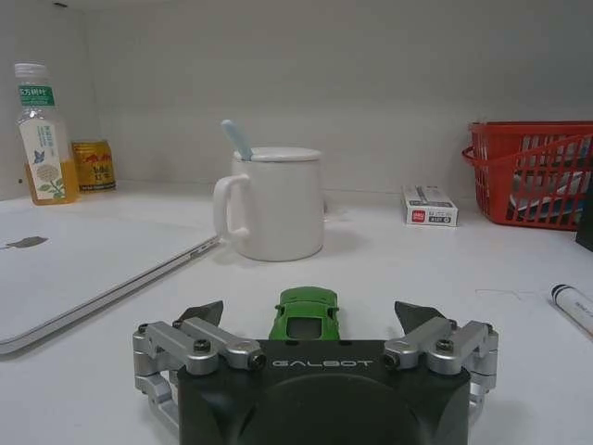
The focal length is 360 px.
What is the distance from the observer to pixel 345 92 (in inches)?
23.47

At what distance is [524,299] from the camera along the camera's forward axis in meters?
0.26

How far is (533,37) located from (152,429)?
630mm

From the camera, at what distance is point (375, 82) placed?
1.895 feet

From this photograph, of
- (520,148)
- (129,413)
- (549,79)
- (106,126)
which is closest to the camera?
(129,413)

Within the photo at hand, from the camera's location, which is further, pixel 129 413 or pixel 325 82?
pixel 325 82

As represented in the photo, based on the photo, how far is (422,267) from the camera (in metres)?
0.32

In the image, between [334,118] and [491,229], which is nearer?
[491,229]

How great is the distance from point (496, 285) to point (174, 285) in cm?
25.3

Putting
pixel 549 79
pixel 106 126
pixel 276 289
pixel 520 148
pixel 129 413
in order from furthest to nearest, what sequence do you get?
pixel 106 126 > pixel 549 79 > pixel 520 148 > pixel 276 289 > pixel 129 413

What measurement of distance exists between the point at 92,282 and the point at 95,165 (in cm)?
43.0

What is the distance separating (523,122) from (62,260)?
23.31 inches

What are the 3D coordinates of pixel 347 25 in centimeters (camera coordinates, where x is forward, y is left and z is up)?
(56.7, -8.8, 31.5)

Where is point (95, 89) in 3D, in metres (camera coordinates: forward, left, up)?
(0.744, 0.406, 0.281)

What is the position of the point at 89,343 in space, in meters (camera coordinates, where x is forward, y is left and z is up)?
(0.213, 0.120, -0.070)

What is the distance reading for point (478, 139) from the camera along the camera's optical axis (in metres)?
0.45

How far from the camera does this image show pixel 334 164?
0.64 metres

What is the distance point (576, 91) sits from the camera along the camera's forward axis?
50.2 centimetres

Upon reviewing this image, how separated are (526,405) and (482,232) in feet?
0.91

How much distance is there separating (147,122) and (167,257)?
51.3cm

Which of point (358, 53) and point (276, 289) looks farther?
point (358, 53)

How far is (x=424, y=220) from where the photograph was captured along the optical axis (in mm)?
436

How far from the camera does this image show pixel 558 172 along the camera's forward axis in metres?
0.39
